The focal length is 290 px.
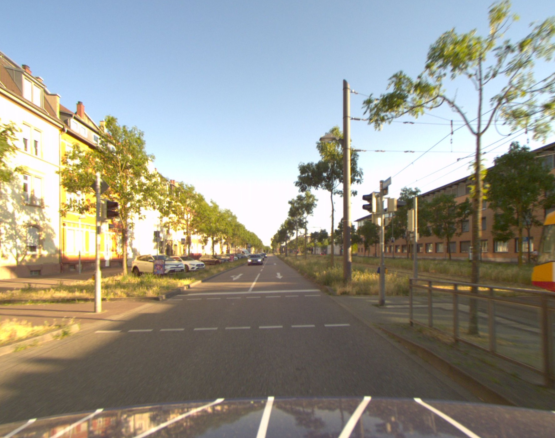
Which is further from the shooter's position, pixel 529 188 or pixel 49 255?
pixel 49 255

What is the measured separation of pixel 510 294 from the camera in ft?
34.6

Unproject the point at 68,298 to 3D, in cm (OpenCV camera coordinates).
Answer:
(-760, 289, 994)

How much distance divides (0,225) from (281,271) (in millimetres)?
19130

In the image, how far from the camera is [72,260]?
23.6m

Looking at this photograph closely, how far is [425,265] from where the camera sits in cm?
2302

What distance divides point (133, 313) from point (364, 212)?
7313mm

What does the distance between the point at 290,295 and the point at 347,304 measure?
103 inches

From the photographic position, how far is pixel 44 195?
2145 centimetres

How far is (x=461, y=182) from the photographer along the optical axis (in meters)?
51.8

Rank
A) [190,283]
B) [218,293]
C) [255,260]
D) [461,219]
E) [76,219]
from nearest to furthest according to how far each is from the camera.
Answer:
1. [218,293]
2. [190,283]
3. [76,219]
4. [255,260]
5. [461,219]

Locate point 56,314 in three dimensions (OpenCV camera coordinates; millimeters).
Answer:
(-6672, 2873, 8160)

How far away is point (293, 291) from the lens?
11.5 meters

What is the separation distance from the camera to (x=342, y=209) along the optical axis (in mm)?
11647

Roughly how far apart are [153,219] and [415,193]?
1347 inches

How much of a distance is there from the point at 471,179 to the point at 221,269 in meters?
22.5

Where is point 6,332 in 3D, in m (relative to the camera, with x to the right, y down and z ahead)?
(-5.78, 2.39, 5.69)

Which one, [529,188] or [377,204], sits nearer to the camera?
[377,204]

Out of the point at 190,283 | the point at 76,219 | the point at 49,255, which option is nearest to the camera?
the point at 190,283

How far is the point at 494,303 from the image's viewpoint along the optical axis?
8788 millimetres

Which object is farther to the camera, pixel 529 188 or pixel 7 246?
pixel 7 246

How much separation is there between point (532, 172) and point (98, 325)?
2074 centimetres

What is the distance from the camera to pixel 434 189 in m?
57.6
